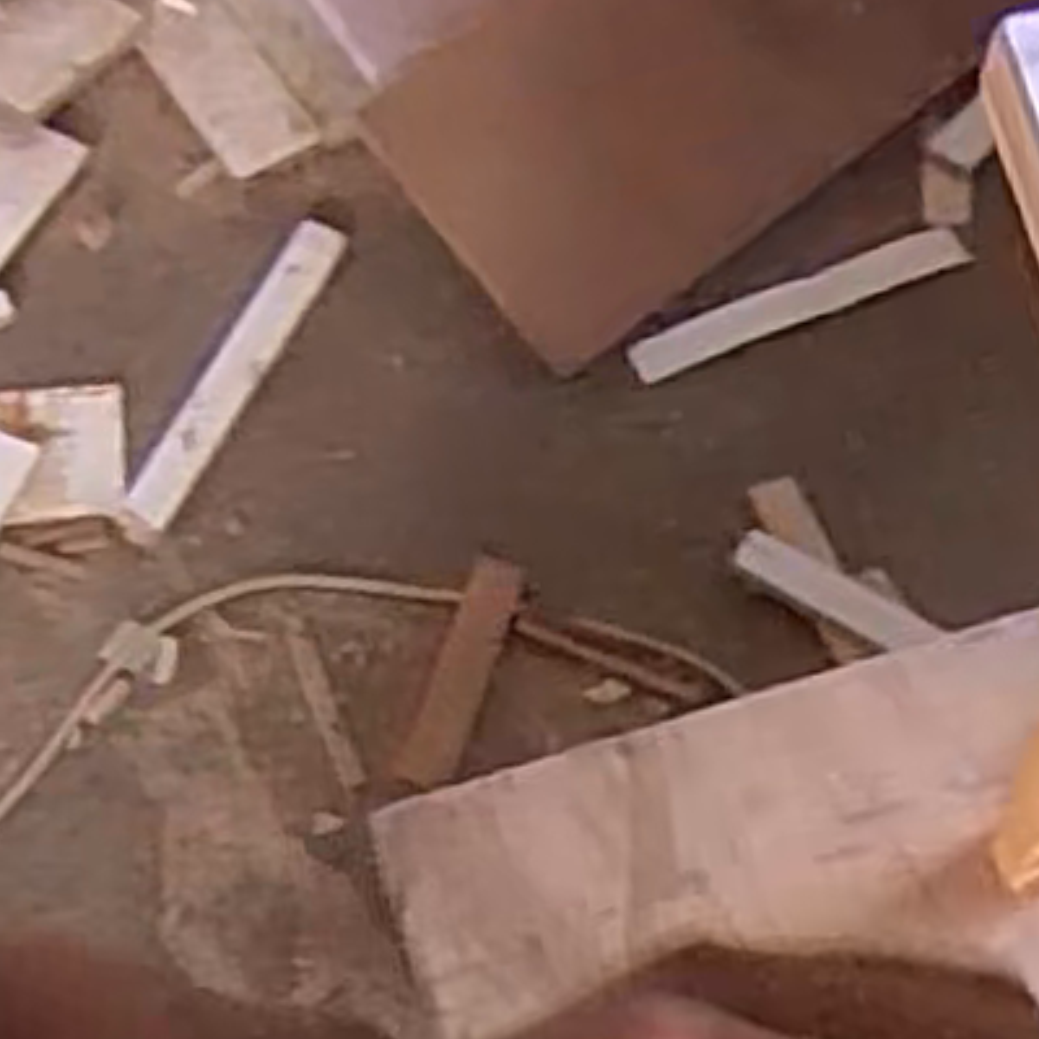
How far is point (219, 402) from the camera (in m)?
1.737
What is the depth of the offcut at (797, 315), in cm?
179.9
